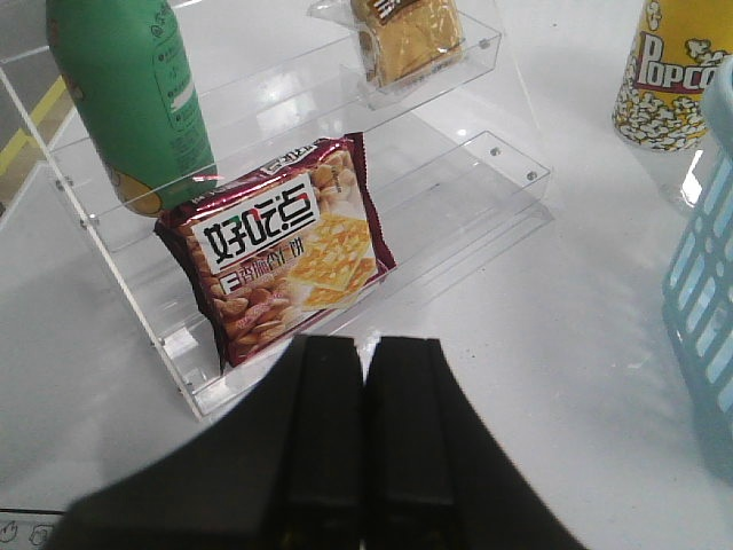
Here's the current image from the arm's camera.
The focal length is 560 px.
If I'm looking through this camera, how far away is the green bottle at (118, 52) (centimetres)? 28.1
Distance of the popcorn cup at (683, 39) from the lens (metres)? 0.472
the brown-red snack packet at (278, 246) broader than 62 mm yes
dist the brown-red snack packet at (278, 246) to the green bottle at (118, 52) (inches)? 5.5
